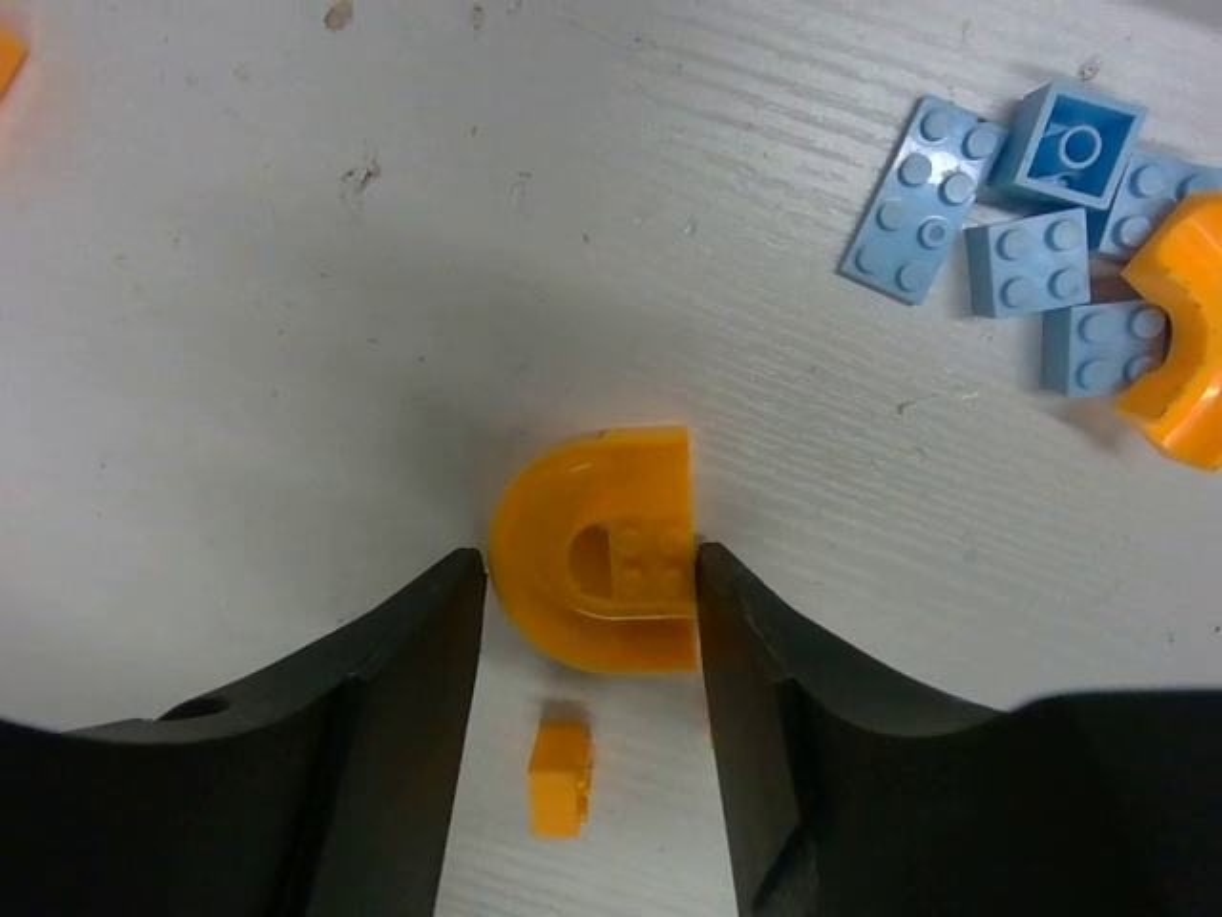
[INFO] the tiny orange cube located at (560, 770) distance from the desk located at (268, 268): 0.11 m
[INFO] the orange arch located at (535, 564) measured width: 0.04 m
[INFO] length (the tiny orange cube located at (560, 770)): 0.02 m
